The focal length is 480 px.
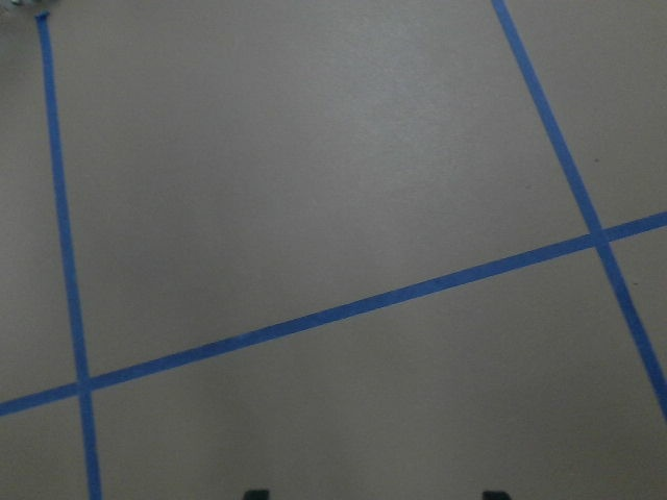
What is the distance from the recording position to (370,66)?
403mm

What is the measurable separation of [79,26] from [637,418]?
558mm

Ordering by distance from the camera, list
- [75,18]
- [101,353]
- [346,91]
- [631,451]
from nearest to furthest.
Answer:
[631,451] → [101,353] → [346,91] → [75,18]

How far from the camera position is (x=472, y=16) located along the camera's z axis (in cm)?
40.4

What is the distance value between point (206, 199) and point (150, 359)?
0.432ft

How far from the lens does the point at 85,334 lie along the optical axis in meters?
0.372

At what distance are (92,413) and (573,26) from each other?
48.5cm

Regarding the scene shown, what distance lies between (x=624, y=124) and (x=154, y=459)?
429mm

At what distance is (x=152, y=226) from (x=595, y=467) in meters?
0.364

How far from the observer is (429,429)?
0.329 m

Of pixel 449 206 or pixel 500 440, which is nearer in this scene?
pixel 500 440

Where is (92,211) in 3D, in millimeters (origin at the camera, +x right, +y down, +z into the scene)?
(-200, -30, 398)

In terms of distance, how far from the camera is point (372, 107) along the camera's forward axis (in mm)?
393

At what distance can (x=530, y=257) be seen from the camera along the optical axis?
0.349 meters

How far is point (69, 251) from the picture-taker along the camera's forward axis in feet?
1.284

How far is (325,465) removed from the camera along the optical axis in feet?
1.085

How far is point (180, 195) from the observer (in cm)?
39.3

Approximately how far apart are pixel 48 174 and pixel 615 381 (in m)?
0.469

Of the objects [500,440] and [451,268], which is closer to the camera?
[500,440]

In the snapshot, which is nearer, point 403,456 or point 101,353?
point 403,456

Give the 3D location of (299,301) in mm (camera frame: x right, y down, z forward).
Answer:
(-26, 40, 361)

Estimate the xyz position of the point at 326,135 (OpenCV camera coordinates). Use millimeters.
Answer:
(-6, -92, 392)

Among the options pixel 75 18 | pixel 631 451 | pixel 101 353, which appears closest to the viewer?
pixel 631 451
